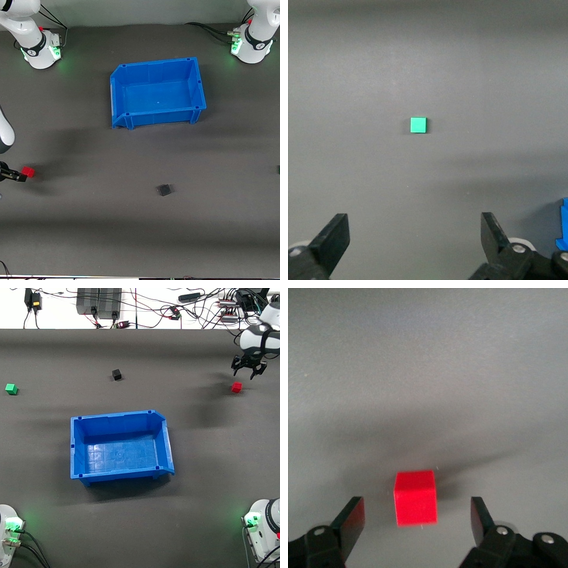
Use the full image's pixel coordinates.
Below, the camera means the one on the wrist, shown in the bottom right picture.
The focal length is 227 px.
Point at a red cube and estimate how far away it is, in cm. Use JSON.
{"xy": [415, 498], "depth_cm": 17.5}
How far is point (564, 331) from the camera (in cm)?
18.0
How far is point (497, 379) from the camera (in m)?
0.188
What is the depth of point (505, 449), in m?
0.205
